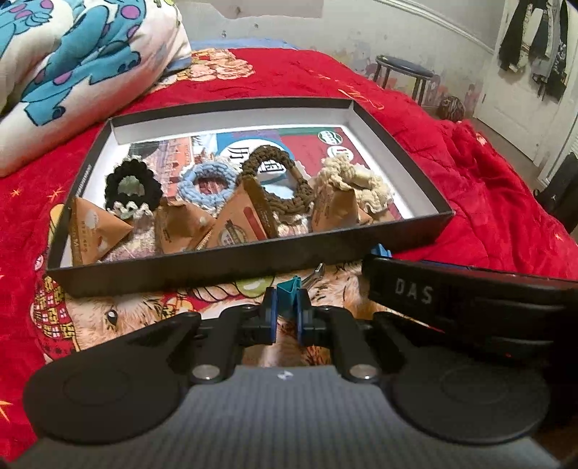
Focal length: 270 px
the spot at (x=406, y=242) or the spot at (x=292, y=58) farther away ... the spot at (x=292, y=58)
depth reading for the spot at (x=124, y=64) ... 293 mm
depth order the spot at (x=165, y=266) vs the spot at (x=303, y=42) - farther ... the spot at (x=303, y=42)
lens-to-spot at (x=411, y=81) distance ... 1534 mm
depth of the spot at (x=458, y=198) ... 263 mm
